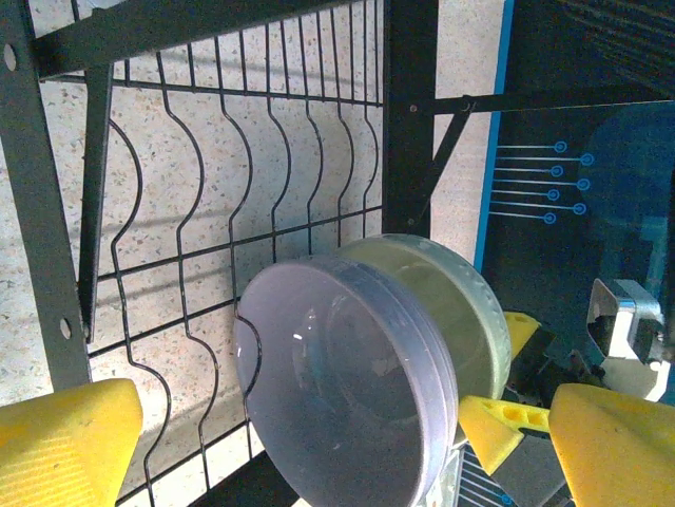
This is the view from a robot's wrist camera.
the spot at pixel (291, 377) range from camera - 293 millimetres.
farther from camera (the spot at pixel (558, 279) vs the spot at pixel (173, 248)) - The spot at pixel (558, 279).
the spot at pixel (103, 470)/the spot at pixel (353, 353) farther from lens - The spot at pixel (353, 353).
the spot at pixel (393, 427) range from camera - 260 millimetres.
